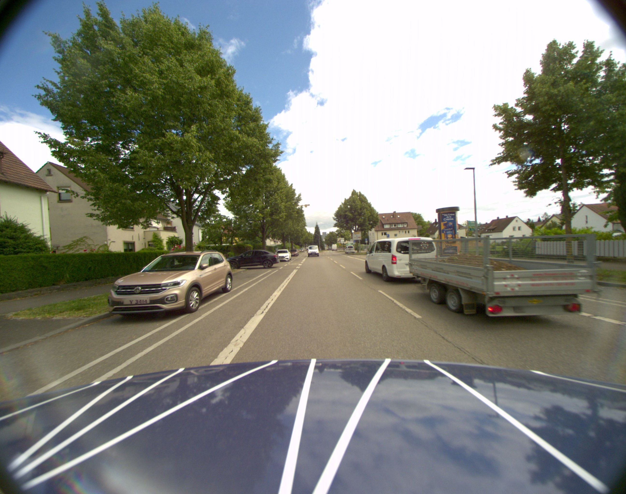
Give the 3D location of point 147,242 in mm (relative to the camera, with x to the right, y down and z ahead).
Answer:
(-21960, -871, 28895)

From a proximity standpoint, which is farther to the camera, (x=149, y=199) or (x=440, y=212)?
(x=440, y=212)

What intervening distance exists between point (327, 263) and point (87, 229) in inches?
1000

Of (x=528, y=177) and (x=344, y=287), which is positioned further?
(x=528, y=177)

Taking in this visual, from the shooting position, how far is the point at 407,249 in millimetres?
7248

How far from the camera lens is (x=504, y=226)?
242 feet

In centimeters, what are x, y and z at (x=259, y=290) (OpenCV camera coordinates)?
(-224, 169, 898)

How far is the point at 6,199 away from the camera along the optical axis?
48.4 ft

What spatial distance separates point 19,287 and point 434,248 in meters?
13.3

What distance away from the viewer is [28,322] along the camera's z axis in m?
5.29

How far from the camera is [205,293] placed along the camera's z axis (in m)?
6.28

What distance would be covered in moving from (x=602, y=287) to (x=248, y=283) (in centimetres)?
1087

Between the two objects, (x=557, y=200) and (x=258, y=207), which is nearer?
(x=557, y=200)

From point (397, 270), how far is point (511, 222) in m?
90.5

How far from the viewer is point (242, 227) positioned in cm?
2600

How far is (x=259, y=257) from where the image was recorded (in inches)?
697

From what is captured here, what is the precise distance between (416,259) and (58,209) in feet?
112

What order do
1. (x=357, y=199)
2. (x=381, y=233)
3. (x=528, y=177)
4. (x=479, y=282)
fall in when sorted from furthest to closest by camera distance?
(x=381, y=233) > (x=357, y=199) > (x=528, y=177) > (x=479, y=282)

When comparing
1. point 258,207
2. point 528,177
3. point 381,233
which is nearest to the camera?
point 528,177

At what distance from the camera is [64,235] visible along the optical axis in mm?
22972

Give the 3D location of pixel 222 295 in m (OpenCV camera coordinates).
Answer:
(-3.49, 1.73, 8.31)

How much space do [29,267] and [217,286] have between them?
22.8ft

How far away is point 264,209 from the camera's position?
26906 millimetres
